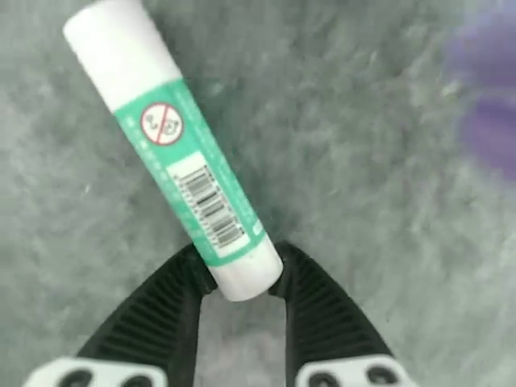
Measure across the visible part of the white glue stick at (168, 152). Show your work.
Physical size ≈ 1.8 cm
Edges: (146, 166), (209, 128)
Size in pixels = √((209 − 146)² + (166 − 128)²) = 74 px
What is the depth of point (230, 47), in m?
0.10
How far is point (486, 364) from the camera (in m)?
0.14
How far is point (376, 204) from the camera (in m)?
0.12
